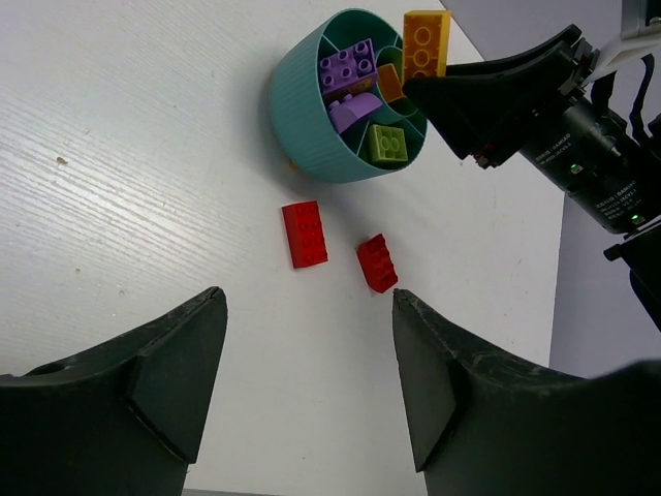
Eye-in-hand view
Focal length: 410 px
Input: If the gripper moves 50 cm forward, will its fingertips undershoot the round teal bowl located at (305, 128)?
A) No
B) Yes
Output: A
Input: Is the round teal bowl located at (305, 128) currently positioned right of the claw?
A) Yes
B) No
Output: B
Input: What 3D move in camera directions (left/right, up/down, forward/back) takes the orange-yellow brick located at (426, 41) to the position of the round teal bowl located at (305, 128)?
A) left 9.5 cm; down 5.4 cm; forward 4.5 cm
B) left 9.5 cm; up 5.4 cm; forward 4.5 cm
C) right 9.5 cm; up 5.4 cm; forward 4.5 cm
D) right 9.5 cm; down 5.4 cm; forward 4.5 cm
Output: A
